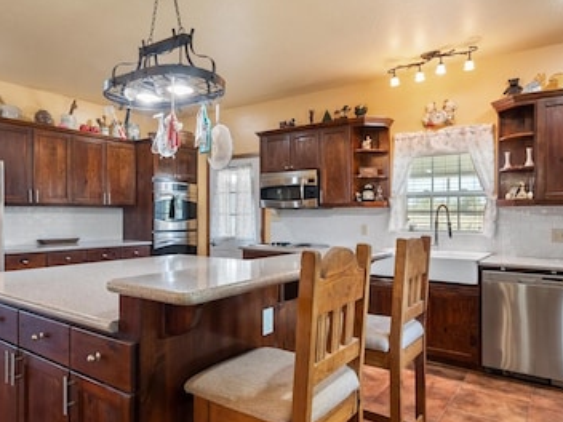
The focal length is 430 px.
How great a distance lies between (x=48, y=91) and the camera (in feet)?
16.4

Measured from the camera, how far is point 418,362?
7.35 ft

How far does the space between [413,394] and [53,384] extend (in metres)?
2.36

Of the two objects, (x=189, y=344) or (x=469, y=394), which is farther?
(x=469, y=394)

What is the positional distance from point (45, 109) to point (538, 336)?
5.43 m

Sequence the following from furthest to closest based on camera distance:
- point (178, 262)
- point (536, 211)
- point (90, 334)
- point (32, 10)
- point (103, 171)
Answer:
point (103, 171), point (536, 211), point (32, 10), point (178, 262), point (90, 334)

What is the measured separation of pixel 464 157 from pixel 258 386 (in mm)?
3490

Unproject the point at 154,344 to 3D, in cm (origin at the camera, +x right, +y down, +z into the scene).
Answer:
(-42, 44, 137)

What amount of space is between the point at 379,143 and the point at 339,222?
97 cm

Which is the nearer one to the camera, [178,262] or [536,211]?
[178,262]

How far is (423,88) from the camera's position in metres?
4.32

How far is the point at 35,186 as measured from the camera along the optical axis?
4499 millimetres

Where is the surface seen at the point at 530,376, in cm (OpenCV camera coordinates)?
(186, 125, 323)

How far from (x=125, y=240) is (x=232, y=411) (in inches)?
183

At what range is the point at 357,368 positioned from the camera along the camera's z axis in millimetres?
1672

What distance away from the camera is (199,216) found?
5743 mm

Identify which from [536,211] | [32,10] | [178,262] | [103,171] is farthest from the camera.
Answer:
[103,171]

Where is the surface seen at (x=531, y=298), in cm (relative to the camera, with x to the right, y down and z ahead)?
(183, 65, 319)

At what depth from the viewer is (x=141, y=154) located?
5.50m

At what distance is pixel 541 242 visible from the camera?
149 inches

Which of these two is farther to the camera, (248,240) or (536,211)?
(248,240)

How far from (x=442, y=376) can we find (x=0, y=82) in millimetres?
5214

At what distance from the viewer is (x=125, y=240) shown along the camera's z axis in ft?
18.2
